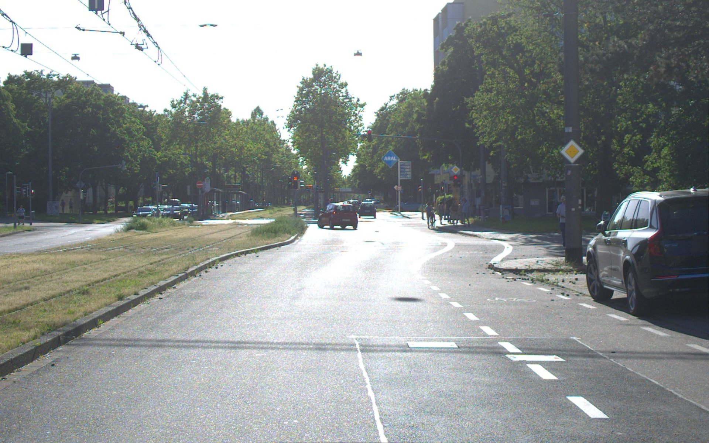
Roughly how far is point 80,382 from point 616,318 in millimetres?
8867

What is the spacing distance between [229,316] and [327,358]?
15.2ft

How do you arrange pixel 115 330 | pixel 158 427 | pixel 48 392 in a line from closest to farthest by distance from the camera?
pixel 158 427 < pixel 48 392 < pixel 115 330

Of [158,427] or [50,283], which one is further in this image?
[50,283]

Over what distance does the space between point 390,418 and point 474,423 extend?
0.59 meters

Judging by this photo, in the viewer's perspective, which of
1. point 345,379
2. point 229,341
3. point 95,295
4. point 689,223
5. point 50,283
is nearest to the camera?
point 345,379

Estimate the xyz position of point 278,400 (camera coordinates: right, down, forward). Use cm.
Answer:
(-56, 138, 961)

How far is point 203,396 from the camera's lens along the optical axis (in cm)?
983

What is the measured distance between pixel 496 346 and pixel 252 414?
506 cm

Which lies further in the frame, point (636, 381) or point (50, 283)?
point (50, 283)

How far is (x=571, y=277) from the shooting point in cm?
2720

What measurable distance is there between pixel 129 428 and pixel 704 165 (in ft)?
154

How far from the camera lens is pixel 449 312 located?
17876mm

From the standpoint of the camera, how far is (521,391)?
10.1 m

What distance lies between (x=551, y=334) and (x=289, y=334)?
312 cm

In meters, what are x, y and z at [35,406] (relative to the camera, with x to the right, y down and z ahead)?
(-2.34, 1.39, 9.32)

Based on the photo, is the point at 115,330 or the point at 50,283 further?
the point at 50,283

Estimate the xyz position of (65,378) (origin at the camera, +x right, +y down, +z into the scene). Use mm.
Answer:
(-2444, 1372, 10789)

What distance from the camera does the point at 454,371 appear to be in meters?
11.4

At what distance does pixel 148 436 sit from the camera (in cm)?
812

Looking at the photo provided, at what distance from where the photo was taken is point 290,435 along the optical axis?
8258 millimetres

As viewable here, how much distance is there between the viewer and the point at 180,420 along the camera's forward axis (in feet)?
28.4

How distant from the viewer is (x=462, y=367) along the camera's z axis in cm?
1163
